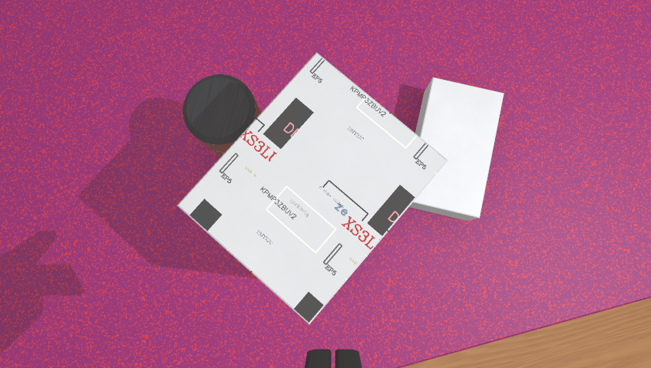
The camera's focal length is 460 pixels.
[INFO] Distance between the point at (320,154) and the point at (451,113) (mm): 229
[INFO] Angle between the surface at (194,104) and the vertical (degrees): 90
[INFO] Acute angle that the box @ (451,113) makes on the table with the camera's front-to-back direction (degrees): 18
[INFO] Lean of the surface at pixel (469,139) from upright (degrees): 90
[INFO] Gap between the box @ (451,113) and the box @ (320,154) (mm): 8
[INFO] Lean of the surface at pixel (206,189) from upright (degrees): 90
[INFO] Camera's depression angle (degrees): 82
